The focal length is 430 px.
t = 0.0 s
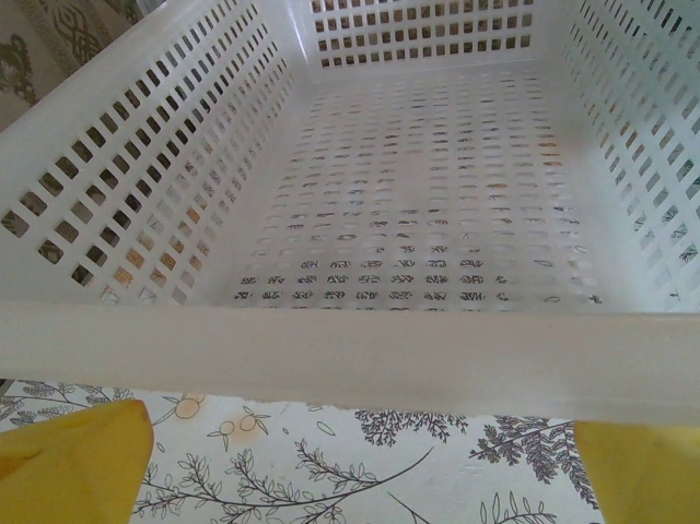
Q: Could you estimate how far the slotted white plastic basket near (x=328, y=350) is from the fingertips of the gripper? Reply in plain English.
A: 3.3 cm.
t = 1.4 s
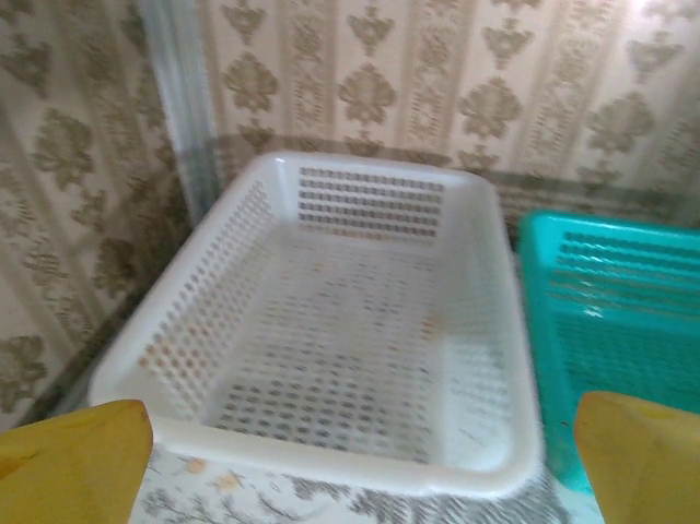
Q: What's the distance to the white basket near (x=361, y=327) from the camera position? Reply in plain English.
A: Around 42.2 cm.
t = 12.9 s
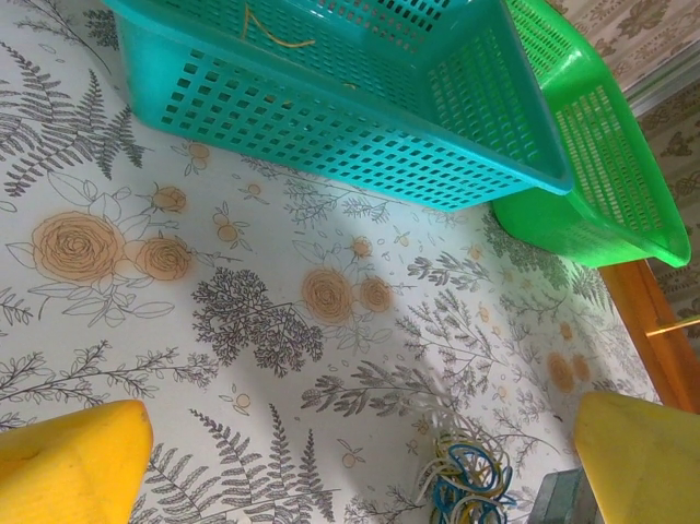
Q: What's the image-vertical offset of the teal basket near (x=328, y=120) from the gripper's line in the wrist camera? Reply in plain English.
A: Go 3.8 cm up.
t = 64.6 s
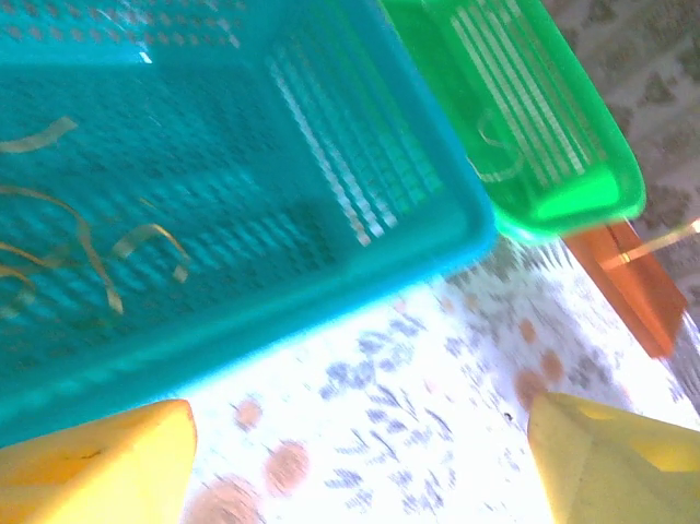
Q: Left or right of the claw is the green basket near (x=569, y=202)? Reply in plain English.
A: Confirmed: right.
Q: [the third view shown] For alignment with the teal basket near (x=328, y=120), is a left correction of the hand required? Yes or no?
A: Yes.
